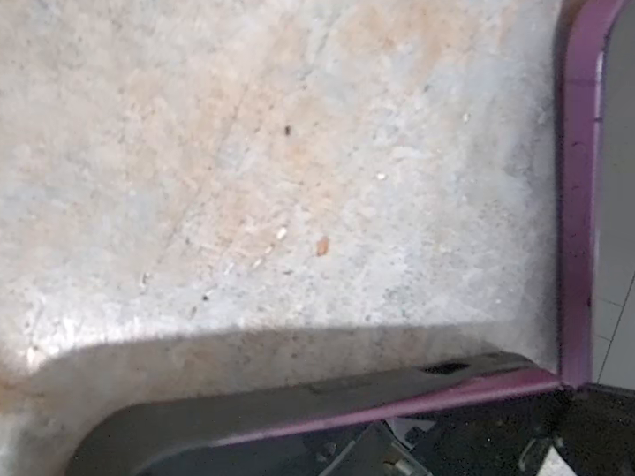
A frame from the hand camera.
Prompt: Please compare the black phone case near (337, 401) and the spot at (227, 113) and say which is nearer to the camera.
Response: The spot at (227, 113), I think.

Prompt: Could you estimate how far the spot at (54, 135) is from the camera in inches? No need to be exact.
Response: 3 inches or so.

Prompt: Estimate how far from the lens the spot at (130, 385) is. Answer in inches. No need to be exact.
Response: I'd say 4 inches.

Prompt: how far away is the black phone case near (337, 401) from the spot at (54, 135)
Answer in inches. No need to be exact.
Response: My estimate is 3 inches.

Prompt: What distance is there between the spot at (227, 113) and the spot at (351, 465) in inches? No need to be exact.
Response: They're about 3 inches apart.

